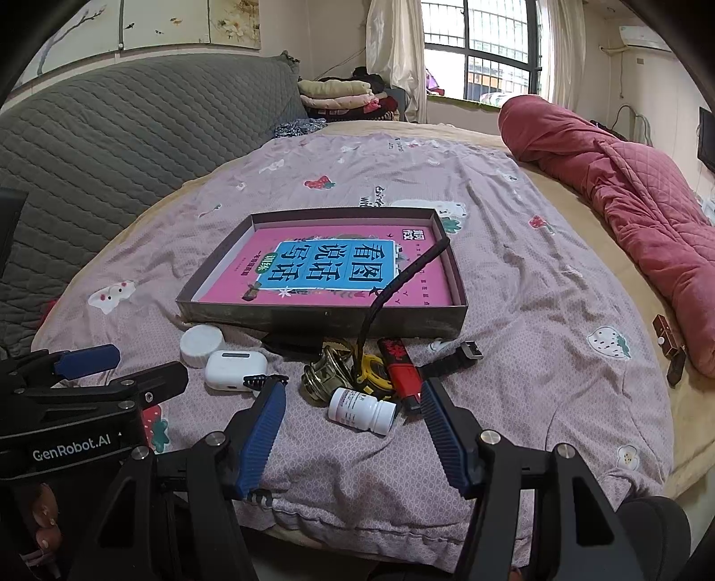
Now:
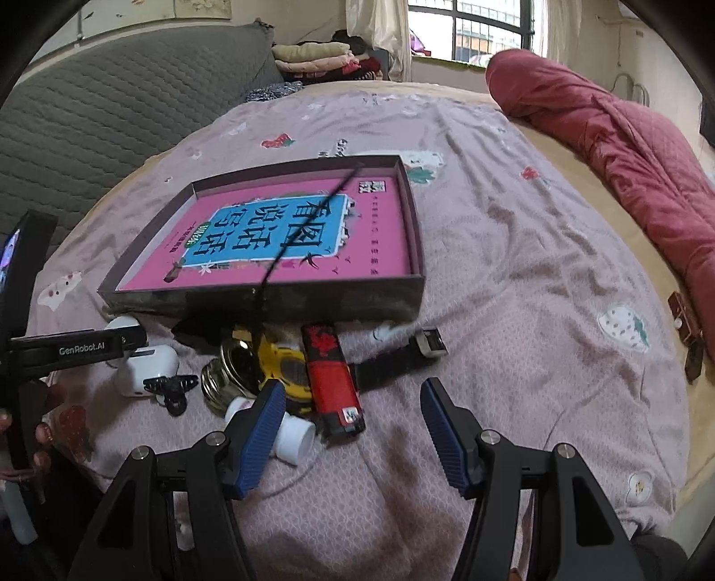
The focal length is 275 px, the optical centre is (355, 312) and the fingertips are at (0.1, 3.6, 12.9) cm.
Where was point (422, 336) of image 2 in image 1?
[466, 346]
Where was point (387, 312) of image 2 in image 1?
[439, 332]
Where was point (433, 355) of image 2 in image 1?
[474, 358]
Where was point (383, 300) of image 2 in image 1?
[436, 323]
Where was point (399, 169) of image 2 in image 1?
[434, 221]
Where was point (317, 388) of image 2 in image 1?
[397, 381]
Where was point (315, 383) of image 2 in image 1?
[395, 378]
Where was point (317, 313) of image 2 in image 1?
[387, 331]
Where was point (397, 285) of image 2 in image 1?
[446, 313]
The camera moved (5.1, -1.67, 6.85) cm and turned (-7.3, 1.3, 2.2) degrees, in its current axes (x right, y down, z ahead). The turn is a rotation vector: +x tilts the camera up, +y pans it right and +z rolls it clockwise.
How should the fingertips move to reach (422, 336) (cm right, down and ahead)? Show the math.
Match in image 1: (466, 346)
Lens distortion: too large to triangulate
Depth ≈ 15.4 cm
Right of the camera ≈ 3.9 cm
Down from the camera ≈ 1.4 cm
Offset = (right, down, depth) - fingertips = (3.9, 1.4, 15.4) - (0.1, 3.6, 12.9) = (3.8, -2.2, 2.5) cm
Between the fingers? no
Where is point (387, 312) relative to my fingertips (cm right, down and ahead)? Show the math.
Match in image 1: (439, 332)
Lens distortion: too large to triangulate
Depth ≈ 17.6 cm
Right of the camera = (x - centre x) · depth / focal length = (387 - 355) · 17.6 / 275 = 2.0 cm
Down from the camera = (y - centre y) · depth / focal length = (312 - 312) · 17.6 / 275 = 0.0 cm
Offset = (right, down, depth) - fingertips = (2.0, 0.0, 17.6) - (0.1, 3.6, 12.9) = (1.9, -3.6, 4.7) cm
Between the fingers? no
